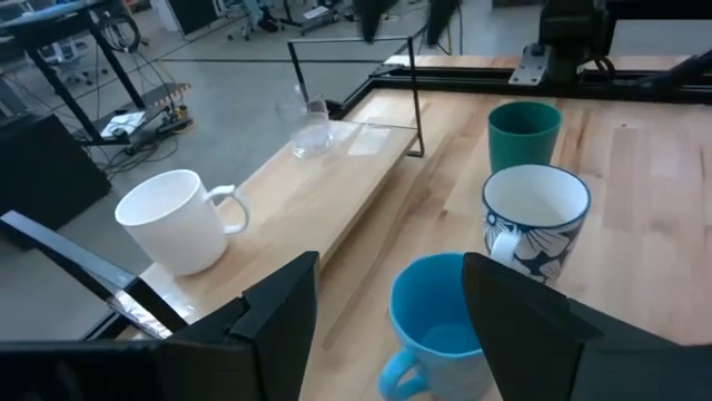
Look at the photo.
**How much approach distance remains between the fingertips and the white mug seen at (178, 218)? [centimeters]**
Approximately 22.0 centimeters.

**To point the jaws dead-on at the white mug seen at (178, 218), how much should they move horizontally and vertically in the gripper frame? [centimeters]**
Go 18.4 centimeters to the left and 7.5 centimeters down.

